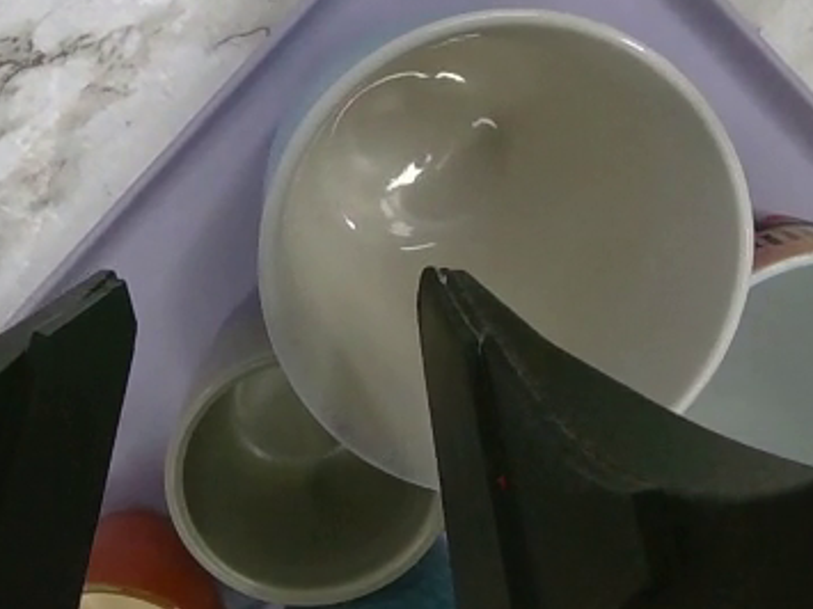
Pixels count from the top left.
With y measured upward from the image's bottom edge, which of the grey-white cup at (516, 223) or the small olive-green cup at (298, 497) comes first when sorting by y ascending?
The small olive-green cup.
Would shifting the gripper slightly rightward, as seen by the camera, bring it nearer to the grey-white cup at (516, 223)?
Yes.
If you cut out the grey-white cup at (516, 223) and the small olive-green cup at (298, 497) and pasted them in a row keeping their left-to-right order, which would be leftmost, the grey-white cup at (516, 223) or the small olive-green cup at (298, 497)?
The small olive-green cup.
